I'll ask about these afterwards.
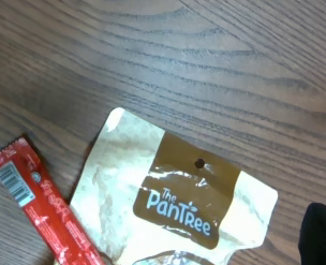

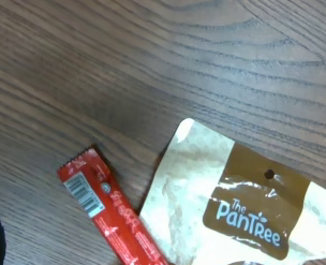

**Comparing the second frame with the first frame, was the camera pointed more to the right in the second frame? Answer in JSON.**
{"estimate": "no"}

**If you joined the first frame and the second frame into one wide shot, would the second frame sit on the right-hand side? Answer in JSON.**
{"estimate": "no"}

